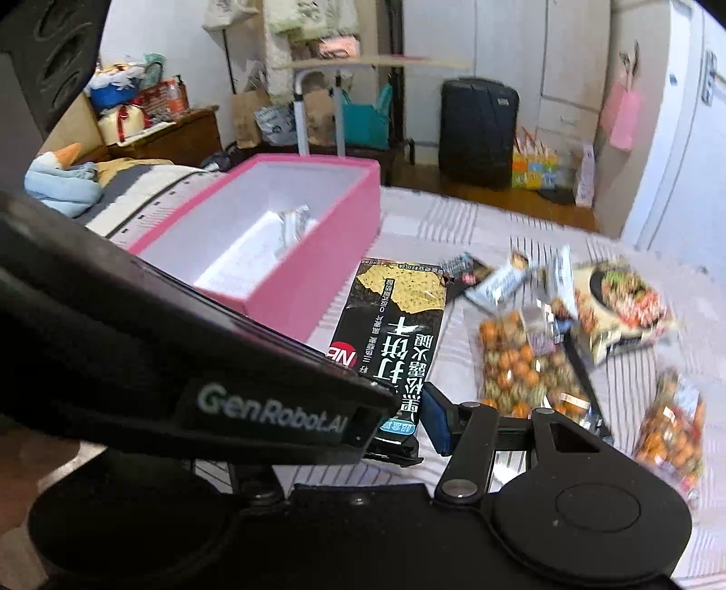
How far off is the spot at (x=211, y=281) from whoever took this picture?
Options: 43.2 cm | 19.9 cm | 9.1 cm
43.2 cm
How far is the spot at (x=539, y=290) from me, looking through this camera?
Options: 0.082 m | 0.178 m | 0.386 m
0.386 m
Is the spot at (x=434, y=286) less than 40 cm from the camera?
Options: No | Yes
Yes
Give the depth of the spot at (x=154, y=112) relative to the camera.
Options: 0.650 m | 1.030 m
1.030 m
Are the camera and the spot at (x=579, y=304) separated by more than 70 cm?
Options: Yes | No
No
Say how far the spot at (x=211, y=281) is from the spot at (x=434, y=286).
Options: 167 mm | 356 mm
356 mm
